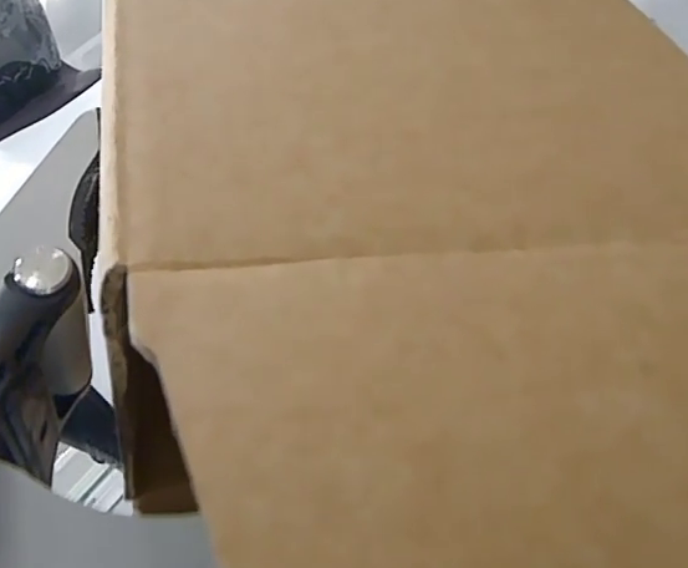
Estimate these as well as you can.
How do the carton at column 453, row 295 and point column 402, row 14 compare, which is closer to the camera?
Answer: The nearer one is the carton at column 453, row 295.
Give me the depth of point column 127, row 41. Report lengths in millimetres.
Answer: Roughly 70 mm.
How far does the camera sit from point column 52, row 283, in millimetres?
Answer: About 80 mm from the camera.
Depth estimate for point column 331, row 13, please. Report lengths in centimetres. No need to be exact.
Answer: It's roughly 8 cm from the lens.
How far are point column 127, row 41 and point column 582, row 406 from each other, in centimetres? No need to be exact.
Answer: 6 cm
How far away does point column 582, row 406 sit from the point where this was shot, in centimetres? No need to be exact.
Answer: It's 6 cm away.
